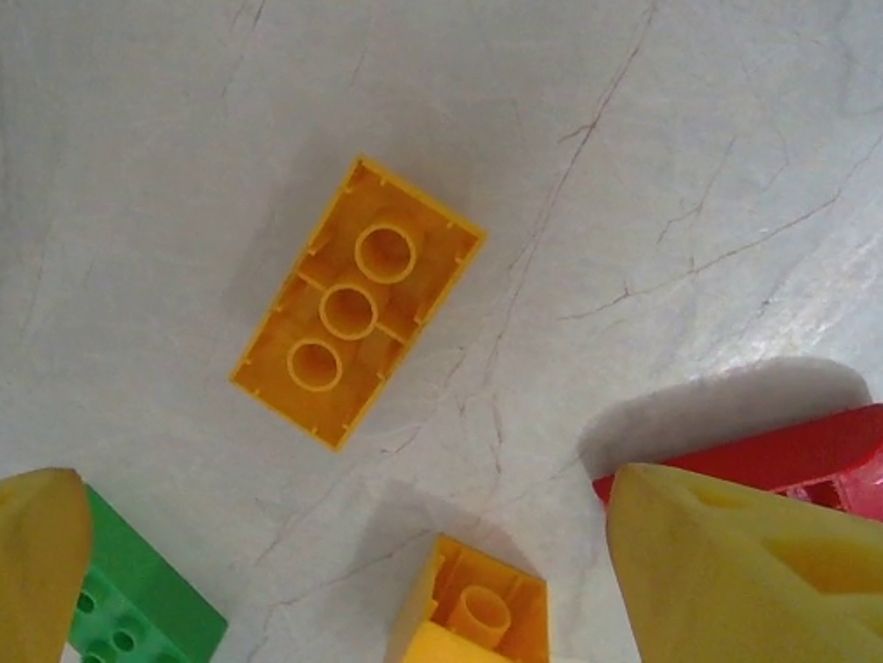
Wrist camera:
Prompt: Would pushing the green lego at pixel x=137, y=614 to the right, as seen from the camera, move it toward the glossy red lego at pixel x=843, y=462?
Response: Yes.

Prompt: With only the camera's flash as light, would the glossy red lego at pixel x=843, y=462 receive more flash light than the green lego at pixel x=137, y=614?
Response: Yes.

Prompt: Tallying items from right to left across the image, does the glossy red lego at pixel x=843, y=462 get tallied before the green lego at pixel x=137, y=614?
Response: Yes.

